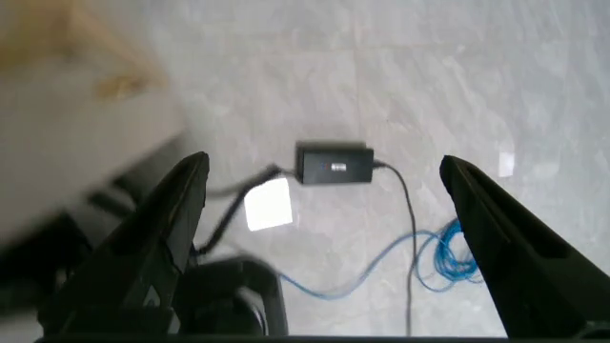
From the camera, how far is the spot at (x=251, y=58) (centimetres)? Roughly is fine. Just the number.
78
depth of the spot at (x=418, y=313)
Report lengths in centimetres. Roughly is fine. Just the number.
120
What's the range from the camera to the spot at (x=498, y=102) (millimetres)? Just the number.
1090
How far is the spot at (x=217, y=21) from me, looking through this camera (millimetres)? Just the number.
733
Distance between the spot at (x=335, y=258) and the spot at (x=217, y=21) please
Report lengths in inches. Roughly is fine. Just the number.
30
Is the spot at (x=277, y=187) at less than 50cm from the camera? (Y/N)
N.
